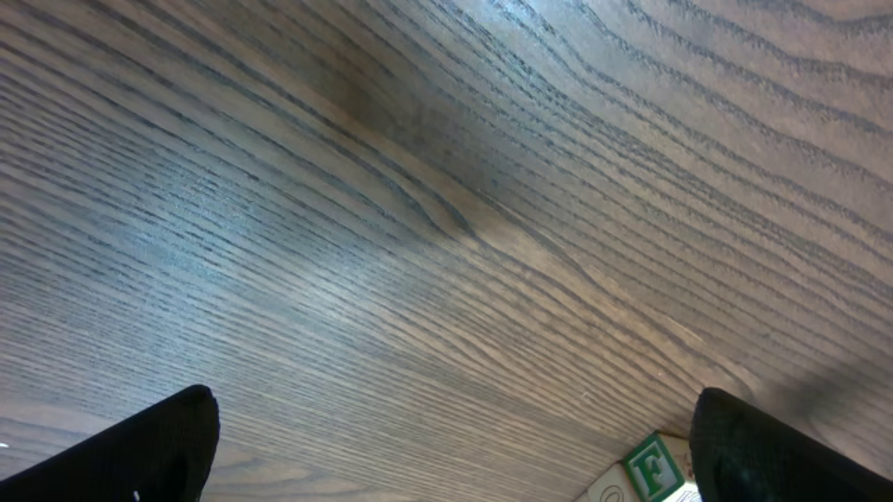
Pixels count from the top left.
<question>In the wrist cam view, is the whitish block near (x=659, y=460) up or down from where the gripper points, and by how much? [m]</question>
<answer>Down 0.133 meters.</answer>
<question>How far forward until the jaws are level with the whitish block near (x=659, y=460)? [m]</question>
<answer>0.096 meters.</answer>
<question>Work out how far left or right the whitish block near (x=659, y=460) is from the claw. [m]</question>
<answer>Right 0.113 meters.</answer>
